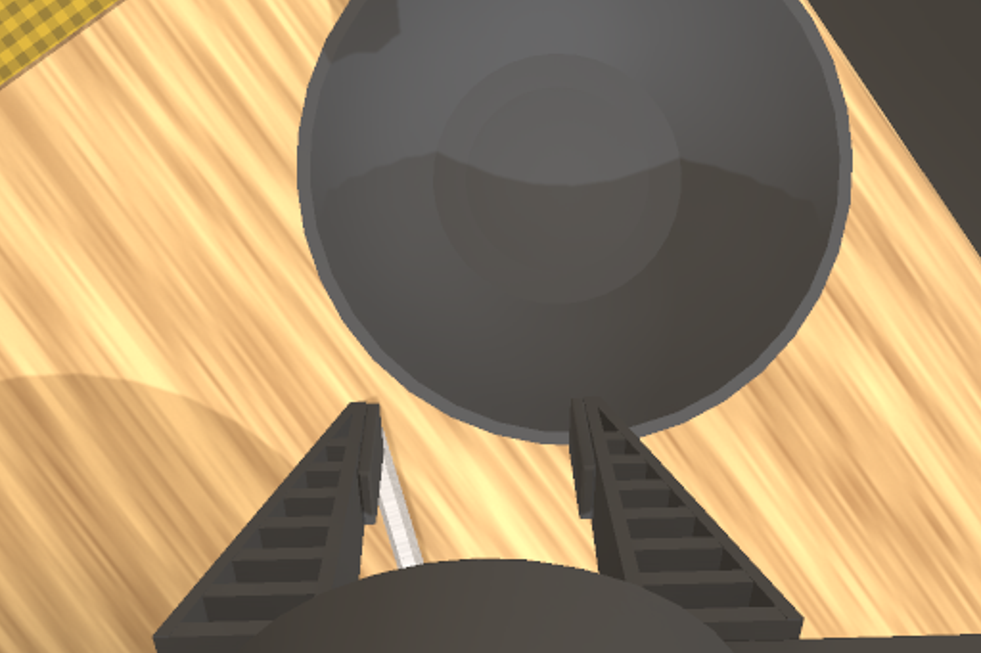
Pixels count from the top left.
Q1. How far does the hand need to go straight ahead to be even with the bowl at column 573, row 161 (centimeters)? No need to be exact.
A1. about 10 cm

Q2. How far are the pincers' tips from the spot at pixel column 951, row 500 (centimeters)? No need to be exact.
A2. about 17 cm

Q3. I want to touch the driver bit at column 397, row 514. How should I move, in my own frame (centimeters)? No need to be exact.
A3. left: 2 cm, down: 7 cm, forward: 5 cm

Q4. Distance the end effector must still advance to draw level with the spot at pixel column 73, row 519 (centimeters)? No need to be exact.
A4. about 6 cm

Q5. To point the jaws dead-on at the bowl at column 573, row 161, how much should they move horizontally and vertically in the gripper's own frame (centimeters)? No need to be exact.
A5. right: 3 cm, up: 1 cm

